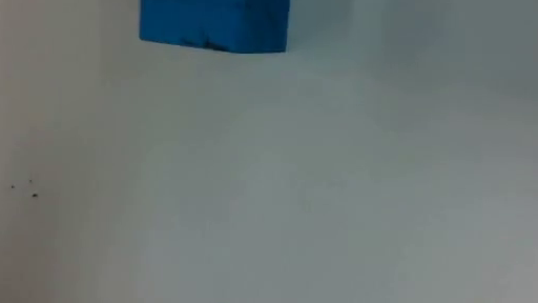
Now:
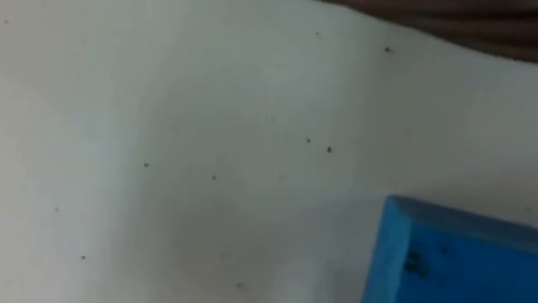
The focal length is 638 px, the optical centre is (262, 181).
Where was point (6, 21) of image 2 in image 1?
out of view
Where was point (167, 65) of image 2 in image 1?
out of view
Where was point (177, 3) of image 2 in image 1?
out of view
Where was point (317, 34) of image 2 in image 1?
out of view
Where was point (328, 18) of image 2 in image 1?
out of view
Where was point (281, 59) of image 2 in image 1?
out of view
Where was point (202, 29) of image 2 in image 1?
out of view
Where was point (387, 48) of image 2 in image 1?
out of view
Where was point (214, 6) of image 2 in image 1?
out of view
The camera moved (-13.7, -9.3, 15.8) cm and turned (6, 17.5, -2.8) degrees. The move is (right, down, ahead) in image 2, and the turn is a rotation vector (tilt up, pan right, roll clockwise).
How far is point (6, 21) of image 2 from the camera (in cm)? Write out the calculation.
Match in image 1: out of view, so can't triangulate
Depth by eye ~ 14.9 cm
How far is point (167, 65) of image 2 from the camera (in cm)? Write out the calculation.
Match in image 1: out of view, so can't triangulate
Depth by eye ~ 14.5 cm
